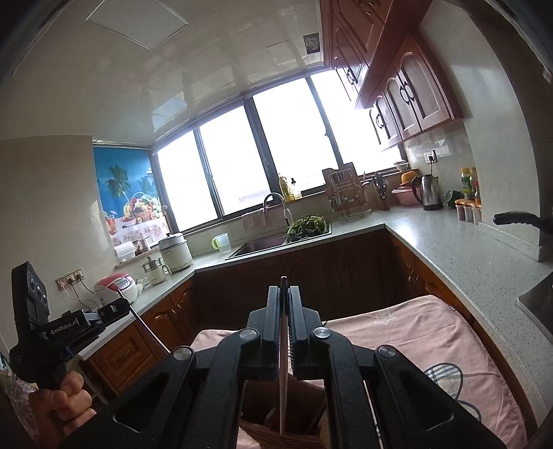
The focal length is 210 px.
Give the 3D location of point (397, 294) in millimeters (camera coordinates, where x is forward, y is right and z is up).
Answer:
(1204, 757, -372)

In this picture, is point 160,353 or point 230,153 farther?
point 230,153

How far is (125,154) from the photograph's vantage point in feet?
5.786

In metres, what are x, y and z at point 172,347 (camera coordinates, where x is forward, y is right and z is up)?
(1.137, -0.716, -0.734)

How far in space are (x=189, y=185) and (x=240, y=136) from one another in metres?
0.823

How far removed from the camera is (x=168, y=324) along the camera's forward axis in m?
1.181

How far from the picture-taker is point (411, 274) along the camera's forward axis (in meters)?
0.837

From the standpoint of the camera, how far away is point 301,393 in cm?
23.0

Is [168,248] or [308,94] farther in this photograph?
[308,94]

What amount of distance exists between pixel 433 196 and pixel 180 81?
2052 millimetres

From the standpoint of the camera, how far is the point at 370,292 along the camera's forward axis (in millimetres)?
1319

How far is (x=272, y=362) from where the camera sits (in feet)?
0.229

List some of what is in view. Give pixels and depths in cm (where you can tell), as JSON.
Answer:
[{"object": "kettle", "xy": [429, 193], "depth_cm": 110.2}, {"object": "sink", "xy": [262, 247]}, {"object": "chopstick", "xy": [282, 362]}]

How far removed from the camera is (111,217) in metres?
1.527

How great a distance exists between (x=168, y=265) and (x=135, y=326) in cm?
75.8

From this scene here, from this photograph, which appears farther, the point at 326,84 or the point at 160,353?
the point at 326,84

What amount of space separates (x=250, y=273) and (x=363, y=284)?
786 mm

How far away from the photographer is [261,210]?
6.343ft
